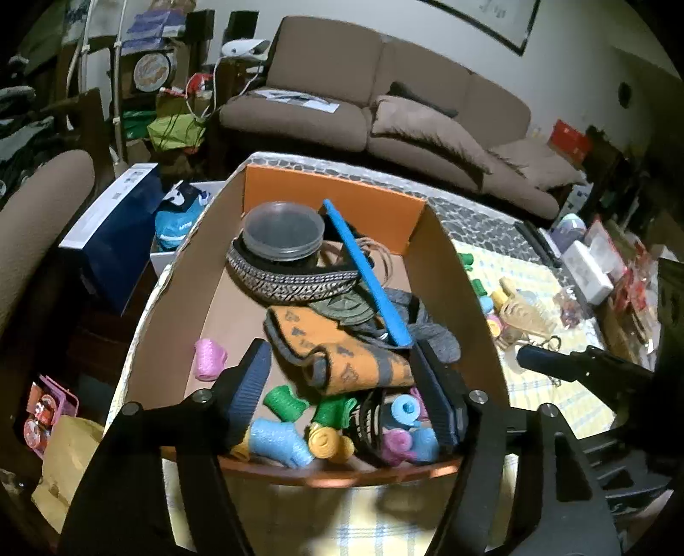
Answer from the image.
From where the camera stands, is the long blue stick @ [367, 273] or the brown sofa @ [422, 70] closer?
The long blue stick.
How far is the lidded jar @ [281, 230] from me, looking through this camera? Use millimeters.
About 249 mm.
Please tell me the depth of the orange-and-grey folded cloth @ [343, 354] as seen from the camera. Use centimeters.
About 17.0 cm.
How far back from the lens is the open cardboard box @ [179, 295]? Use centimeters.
About 17.1 cm.
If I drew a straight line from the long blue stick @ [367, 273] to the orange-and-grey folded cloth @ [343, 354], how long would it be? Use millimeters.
About 103 mm.
